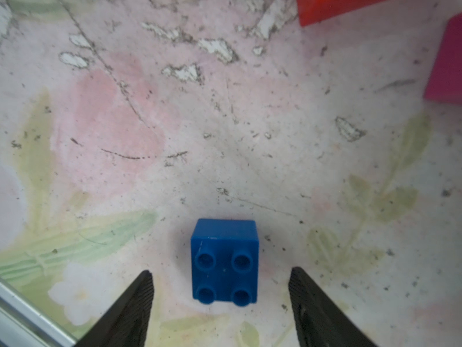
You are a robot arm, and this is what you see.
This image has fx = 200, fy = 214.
sideways + vertical offset from gripper axis to the dark blue square brick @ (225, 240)
(a) right 0.2 centimeters, down 2.1 centimeters (b) right 0.2 centimeters, up 2.1 centimeters
-> (b)
